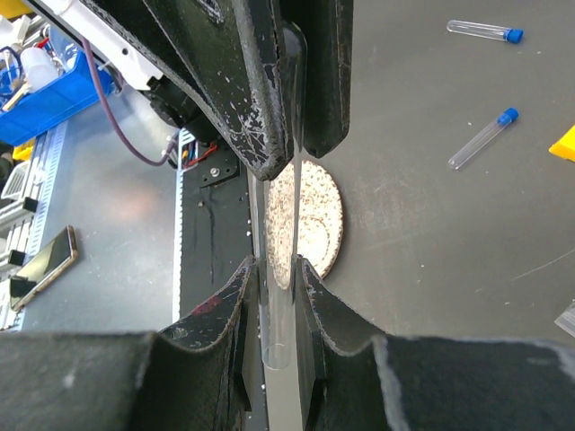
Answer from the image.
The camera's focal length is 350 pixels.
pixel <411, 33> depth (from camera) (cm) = 46.9
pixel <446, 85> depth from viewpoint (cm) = 41.6
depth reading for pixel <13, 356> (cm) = 3.3
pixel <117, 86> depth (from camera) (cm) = 76.4
